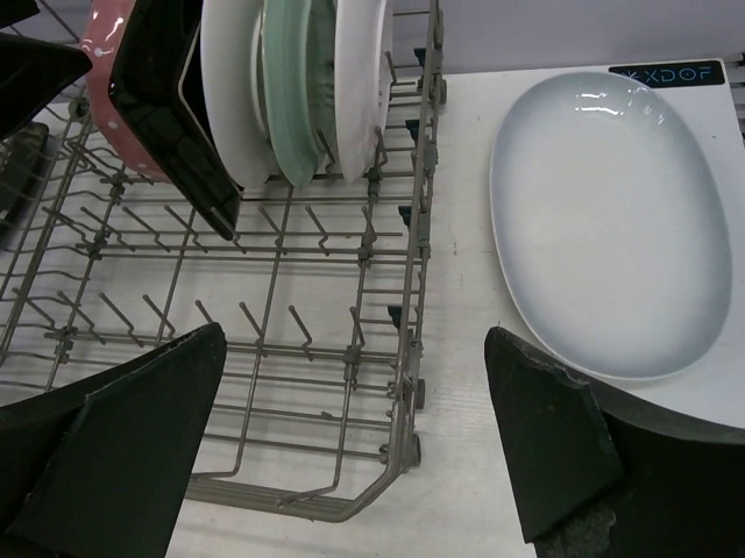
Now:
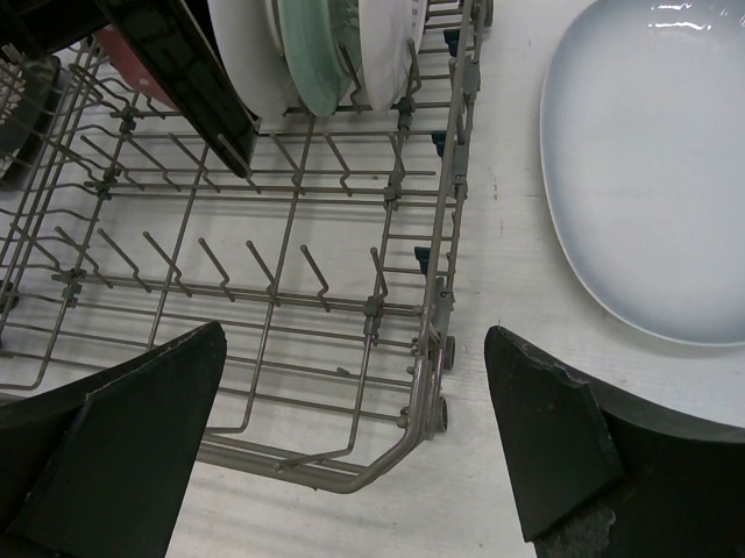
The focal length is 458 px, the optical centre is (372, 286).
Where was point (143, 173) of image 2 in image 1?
[133, 235]
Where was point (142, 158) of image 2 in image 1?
[130, 220]
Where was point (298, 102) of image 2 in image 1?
[279, 172]
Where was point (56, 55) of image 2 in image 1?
[43, 122]
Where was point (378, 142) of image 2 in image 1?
[350, 204]
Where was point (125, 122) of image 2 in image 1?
[114, 188]
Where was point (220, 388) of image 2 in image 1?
[211, 435]
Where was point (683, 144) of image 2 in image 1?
[609, 207]
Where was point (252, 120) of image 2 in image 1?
[237, 189]
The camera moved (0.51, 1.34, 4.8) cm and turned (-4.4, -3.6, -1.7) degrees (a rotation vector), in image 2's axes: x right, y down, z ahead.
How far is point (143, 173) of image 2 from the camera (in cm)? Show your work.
In image 1: (133, 235)
Lens distortion: small
Corrected for the turn = (133, 235) rotated by (4.4, 3.6, 1.7) degrees = (168, 195)
Parallax in x = 168 − 143 = 25 px
Pixels from centre = 168 − 372 = -204 px
Depth = (focal length × move right − pixels from centre × move ahead) / parallax = (458 × 0.51 − (-204) × 4.8) / 25 = (233.58 − (-979.2)) / 25 = 1212.78 / 25 = 48.5 cm
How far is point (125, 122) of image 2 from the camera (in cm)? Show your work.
In image 1: (114, 188)
Lens distortion: small
Corrected for the turn = (114, 188) rotated by (4.4, 3.6, 1.7) degrees = (149, 147)
Parallax in y = 147 − 122 = 25 px
Pixels from centre = 147 − 286 = -139 px
Depth = (focal length × move down − pixels from centre × move ahead) / parallax = (458 × 1.34 − (-139) × 4.8) / 25 = (613.72 − (-667.2)) / 25 = 1280.92 / 25 = 51.2 cm
